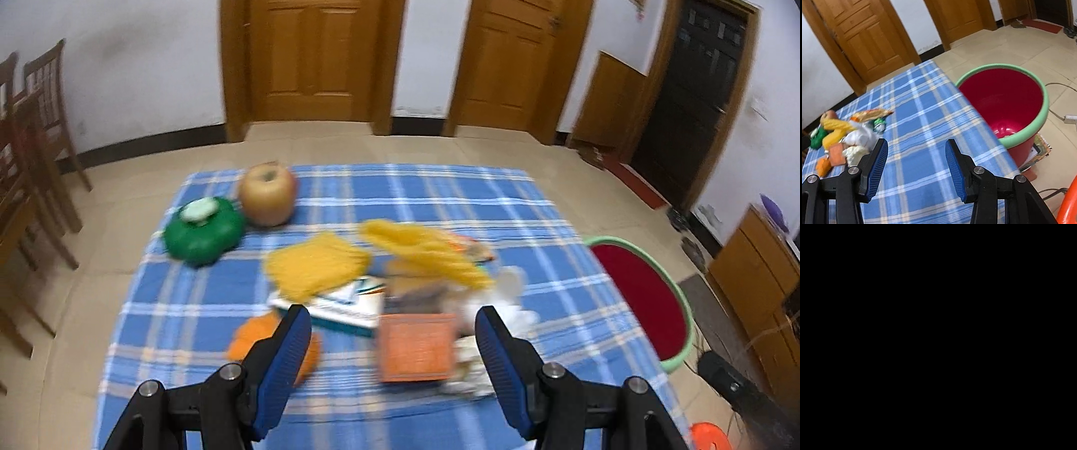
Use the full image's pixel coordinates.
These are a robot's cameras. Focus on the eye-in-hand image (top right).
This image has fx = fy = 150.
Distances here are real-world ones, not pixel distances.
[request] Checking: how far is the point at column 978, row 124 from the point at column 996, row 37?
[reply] 1.93 m.
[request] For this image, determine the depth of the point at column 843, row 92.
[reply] 1.65 m.
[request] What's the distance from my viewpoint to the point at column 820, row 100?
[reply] 1.56 m.
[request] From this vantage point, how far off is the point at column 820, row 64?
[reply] 1.30 m.
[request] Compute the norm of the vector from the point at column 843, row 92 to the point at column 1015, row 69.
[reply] 1.99 m.
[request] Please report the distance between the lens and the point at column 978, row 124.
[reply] 0.24 m.
